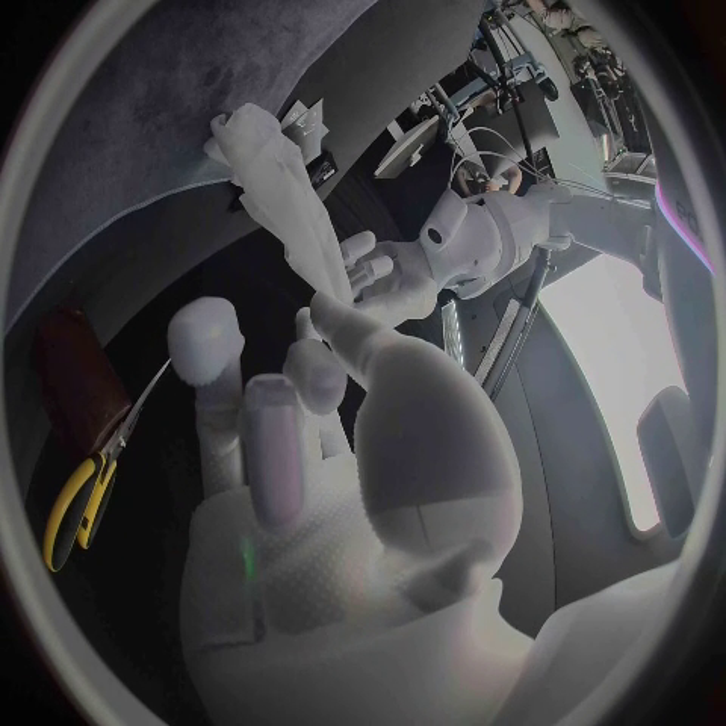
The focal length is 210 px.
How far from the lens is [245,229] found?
0.337 m

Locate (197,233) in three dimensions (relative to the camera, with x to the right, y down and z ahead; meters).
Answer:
(-0.225, -0.146, 0.215)

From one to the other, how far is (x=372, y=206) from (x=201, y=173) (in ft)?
7.292

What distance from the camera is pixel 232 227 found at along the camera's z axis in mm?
287

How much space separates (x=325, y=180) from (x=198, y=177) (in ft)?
1.330

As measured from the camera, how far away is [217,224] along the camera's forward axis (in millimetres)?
243

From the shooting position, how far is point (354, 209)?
1761 millimetres

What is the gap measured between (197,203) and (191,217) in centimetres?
1.7

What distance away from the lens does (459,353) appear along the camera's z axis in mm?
1968

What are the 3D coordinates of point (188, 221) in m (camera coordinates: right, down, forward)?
(-0.212, -0.143, 0.182)

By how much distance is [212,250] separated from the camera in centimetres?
28.0

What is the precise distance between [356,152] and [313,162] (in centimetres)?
20.9

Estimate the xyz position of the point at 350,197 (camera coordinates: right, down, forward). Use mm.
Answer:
(-62, -1290, 1744)

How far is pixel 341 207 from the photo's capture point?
1.640m

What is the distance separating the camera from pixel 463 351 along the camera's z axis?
1.938m

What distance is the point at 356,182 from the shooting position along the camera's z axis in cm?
184.9
